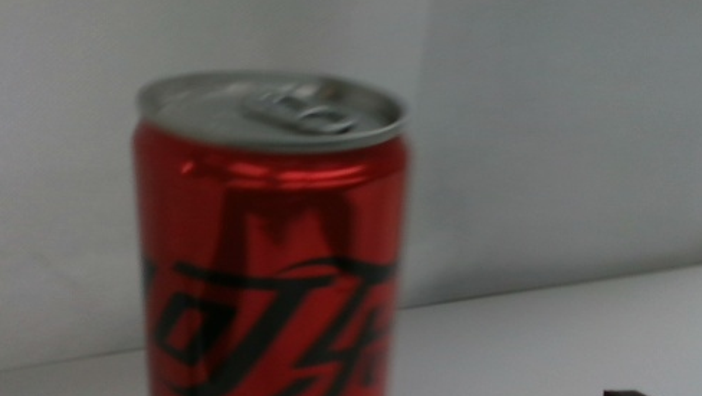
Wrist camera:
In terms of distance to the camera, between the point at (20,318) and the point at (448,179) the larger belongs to the point at (448,179).
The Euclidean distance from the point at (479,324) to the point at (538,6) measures 0.15 m.
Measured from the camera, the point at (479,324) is 0.31 m away.
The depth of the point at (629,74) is 0.33 m.
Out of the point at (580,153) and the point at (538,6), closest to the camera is the point at (538,6).
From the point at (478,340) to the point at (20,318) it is 0.20 m.
